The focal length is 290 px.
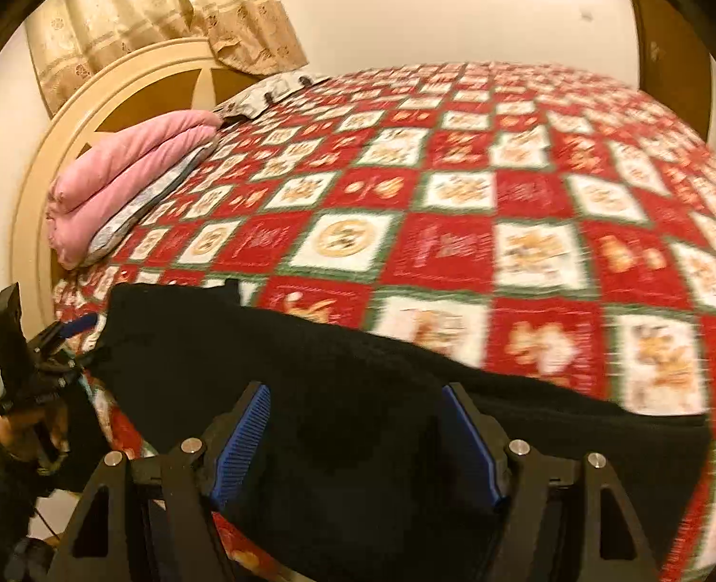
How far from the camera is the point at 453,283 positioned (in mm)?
207

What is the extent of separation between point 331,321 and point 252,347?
0.060 m

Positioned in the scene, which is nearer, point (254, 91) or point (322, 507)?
point (322, 507)

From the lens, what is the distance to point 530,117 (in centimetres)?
38.5

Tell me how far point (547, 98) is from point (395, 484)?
0.764 m

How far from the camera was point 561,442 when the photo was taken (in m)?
0.101

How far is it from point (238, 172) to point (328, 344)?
0.449 meters

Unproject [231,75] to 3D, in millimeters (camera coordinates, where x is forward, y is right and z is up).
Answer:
(1056, -613, 1079)

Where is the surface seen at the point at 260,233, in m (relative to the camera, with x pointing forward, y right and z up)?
(0.310, -0.107, 0.064)

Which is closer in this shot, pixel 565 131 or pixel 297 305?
pixel 297 305

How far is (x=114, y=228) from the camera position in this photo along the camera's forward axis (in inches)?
18.53

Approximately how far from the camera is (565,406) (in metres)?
0.116

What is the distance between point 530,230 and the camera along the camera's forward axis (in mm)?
222

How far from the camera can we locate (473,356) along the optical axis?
166mm

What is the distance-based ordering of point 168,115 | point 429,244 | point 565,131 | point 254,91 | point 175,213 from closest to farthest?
point 429,244 → point 565,131 → point 175,213 → point 168,115 → point 254,91

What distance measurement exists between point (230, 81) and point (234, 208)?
1227mm

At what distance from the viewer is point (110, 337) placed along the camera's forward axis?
270 mm

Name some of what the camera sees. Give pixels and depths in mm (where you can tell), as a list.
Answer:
- headboard (126, 105)
- folded pink blanket (126, 181): 495 mm
